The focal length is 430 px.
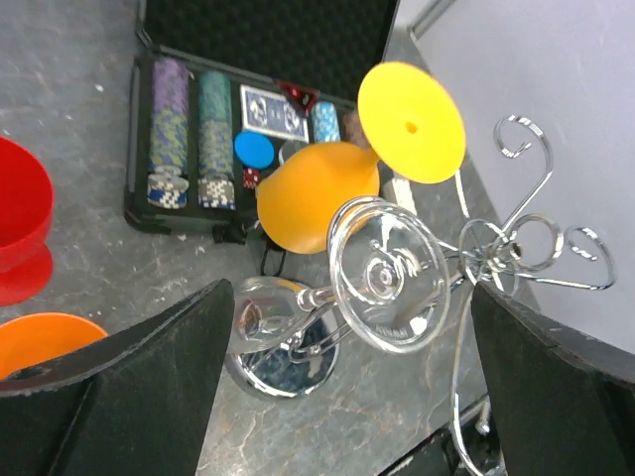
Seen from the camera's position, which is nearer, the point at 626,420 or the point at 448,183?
the point at 626,420

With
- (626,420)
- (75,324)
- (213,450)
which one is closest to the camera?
(626,420)

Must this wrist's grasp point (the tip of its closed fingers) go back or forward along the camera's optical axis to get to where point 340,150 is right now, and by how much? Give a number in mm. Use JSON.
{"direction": "forward", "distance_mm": 155}

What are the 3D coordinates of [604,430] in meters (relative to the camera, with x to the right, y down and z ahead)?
(0.047, 0.032, 0.066)

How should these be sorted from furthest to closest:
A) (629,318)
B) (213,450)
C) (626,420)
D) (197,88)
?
1. (629,318)
2. (197,88)
3. (213,450)
4. (626,420)

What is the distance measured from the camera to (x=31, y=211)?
0.319 m

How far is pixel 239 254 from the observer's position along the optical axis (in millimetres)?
535

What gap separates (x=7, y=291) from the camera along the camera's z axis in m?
0.412

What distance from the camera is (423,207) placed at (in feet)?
2.381

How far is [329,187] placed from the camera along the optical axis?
0.978 ft

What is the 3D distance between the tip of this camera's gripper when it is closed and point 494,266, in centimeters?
14.7

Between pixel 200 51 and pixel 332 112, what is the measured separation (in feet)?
0.602

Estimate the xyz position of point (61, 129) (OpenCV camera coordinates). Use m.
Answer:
(-0.275, -0.118, 0.488)

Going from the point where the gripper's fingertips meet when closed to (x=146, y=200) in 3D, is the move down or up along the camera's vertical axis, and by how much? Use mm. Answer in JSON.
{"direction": "up", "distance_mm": 57}

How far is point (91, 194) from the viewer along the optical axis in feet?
1.573

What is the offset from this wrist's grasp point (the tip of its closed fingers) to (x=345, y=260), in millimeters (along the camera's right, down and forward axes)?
(0, -9, 36)

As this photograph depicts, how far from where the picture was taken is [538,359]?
91mm

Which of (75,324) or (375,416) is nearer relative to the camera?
(75,324)

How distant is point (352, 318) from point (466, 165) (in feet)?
2.431

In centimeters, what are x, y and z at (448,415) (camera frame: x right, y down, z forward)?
(19.0, 25.6, 60.0)

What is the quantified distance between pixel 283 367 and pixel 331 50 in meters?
0.443

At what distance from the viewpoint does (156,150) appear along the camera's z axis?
1.525 feet

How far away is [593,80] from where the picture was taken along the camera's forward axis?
2.208 feet

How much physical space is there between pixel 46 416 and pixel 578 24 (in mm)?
864

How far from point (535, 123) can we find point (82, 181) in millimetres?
735

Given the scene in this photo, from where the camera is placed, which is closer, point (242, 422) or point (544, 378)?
point (544, 378)

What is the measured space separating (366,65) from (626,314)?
2.027 feet
